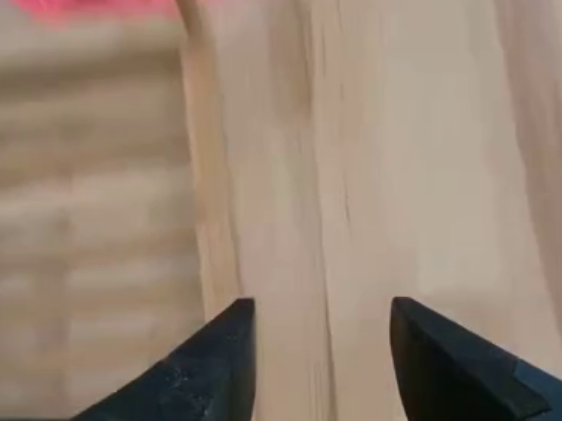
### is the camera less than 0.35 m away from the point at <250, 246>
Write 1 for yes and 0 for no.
1

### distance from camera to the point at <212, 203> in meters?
0.243 m.

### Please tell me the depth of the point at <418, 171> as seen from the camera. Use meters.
0.262 m.

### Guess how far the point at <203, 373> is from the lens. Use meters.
0.068 m.

